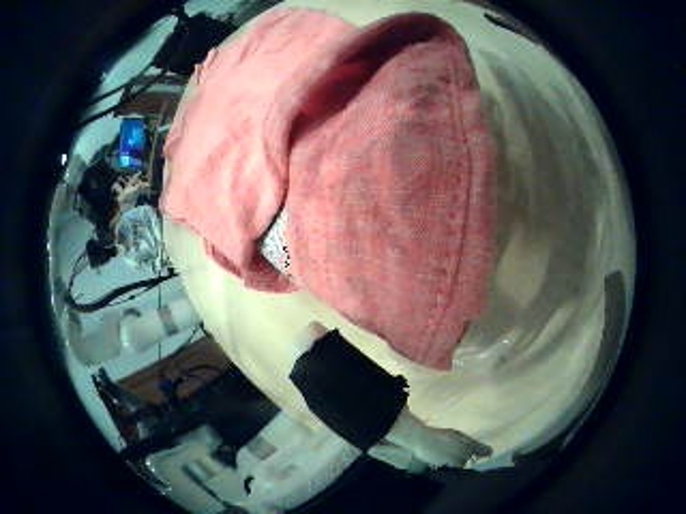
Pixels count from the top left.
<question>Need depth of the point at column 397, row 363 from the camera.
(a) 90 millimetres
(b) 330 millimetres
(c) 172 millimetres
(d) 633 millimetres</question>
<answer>a</answer>
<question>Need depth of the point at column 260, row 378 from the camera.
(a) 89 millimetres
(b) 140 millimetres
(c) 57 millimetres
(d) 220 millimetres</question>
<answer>d</answer>
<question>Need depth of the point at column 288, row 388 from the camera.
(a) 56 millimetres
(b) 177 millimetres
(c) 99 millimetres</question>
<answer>b</answer>
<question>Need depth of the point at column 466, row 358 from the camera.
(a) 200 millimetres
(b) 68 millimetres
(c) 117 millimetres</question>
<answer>b</answer>
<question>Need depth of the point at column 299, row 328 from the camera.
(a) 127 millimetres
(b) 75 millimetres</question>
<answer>a</answer>
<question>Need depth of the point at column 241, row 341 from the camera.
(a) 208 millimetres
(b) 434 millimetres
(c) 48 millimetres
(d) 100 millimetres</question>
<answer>a</answer>
